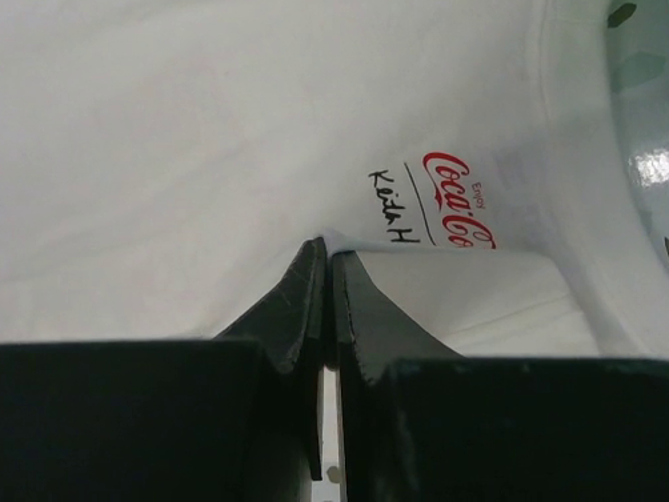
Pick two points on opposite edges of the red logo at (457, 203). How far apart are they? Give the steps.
Physical size ≈ 4.7 cm
Endpoints: (439, 152), (472, 245)
Size in pixels = √((472 − 439)² + (245 − 152)²) = 99 px
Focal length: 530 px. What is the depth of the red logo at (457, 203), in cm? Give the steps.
Distance from the camera = focal length × physical size ÷ size in pixels = 530 × 4.7 ÷ 99 = 25.2 cm
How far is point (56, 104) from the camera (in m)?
0.325
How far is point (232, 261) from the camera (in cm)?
31.1
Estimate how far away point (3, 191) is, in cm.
37.8
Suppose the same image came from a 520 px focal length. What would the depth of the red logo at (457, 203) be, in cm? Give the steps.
Distance from the camera = focal length × physical size ÷ size in pixels = 520 × 4.7 ÷ 99 = 24.7 cm
